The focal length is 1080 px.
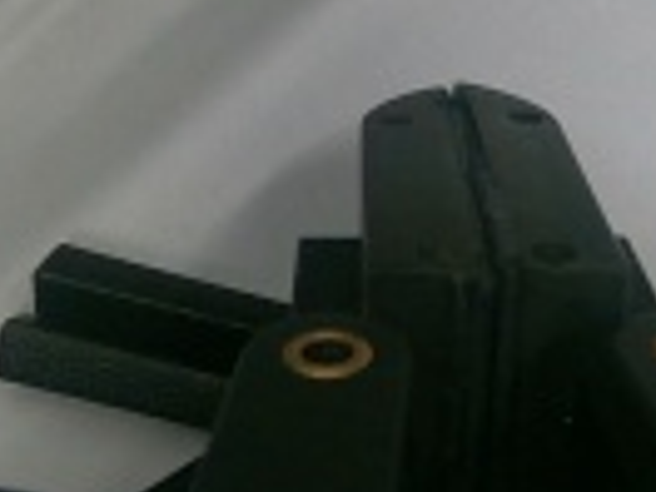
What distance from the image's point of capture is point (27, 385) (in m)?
0.12

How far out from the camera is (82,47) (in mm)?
124

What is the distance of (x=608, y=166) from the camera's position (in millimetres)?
114

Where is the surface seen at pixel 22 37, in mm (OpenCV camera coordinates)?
(-36, -25, 125)

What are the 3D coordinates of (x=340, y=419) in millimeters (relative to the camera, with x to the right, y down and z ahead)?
(1, 10, 66)

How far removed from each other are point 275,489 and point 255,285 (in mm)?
55

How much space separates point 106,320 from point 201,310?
0.039 ft

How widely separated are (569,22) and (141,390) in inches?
2.37

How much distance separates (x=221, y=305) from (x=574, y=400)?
45 millimetres

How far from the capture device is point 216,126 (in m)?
0.12

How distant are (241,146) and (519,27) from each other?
0.111 feet

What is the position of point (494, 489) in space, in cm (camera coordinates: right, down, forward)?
(1.2, 1.7, 7.7)

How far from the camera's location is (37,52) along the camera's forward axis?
125 millimetres

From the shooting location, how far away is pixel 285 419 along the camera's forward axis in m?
0.07

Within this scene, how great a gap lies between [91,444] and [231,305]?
0.02 m

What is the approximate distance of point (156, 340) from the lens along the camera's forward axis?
0.11m

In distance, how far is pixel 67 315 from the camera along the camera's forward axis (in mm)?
117

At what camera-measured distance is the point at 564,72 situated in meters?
0.12
